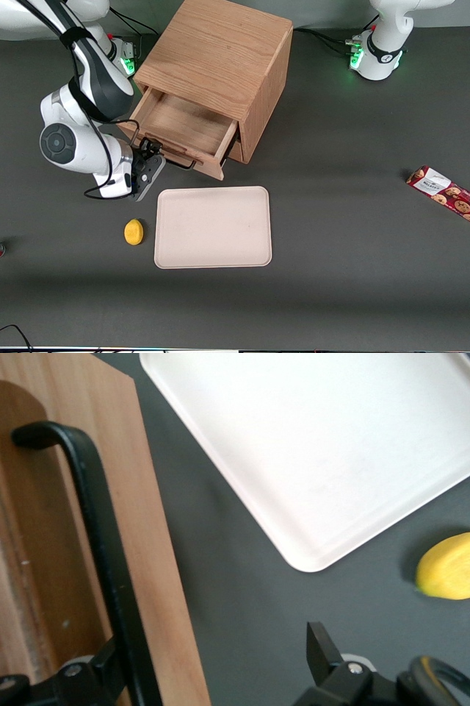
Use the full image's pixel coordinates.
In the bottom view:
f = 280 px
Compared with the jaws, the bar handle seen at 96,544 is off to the left.
